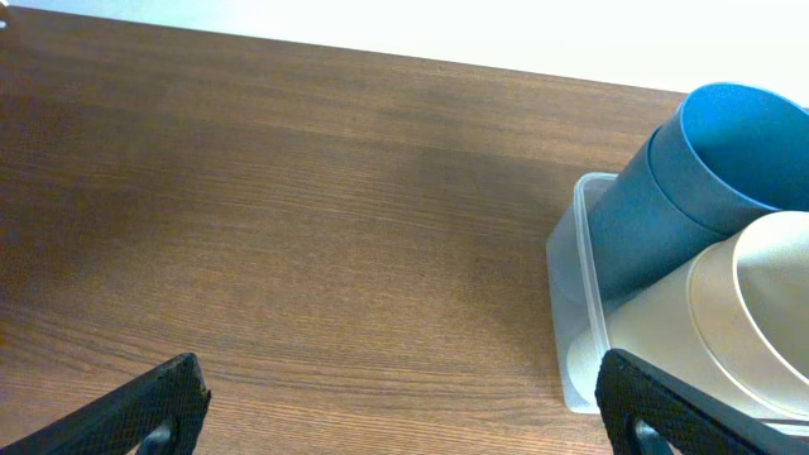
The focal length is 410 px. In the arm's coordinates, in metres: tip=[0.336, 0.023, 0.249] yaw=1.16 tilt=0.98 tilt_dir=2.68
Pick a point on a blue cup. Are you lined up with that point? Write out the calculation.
Blue cup: pixel (728, 152)
Spot straight below the gripper: (381, 435)
Gap right in the image ~ 0.217 m
Gap up in the image ~ 0.157 m
Image right, in the arm's axes = (cos(yaw), sin(yaw)) = (cos(1.16), sin(1.16)) = (0.399, 0.917)
Image up, in the arm's axes = (-sin(yaw), cos(yaw)) = (-0.917, 0.399)
Move = gap right * image right + gap up * image up = 0.217 * (0.399, 0.917) + 0.157 * (-0.917, 0.399) = (-0.057, 0.262) m
New position = tip + move = (0.336, 0.023) + (-0.057, 0.262) = (0.279, 0.285) m
Distance to move = sqrt((-0.057)**2 + 0.262**2) = 0.268 m
Lined up (within 0.02 m)? 0.268 >= 0.02, so no
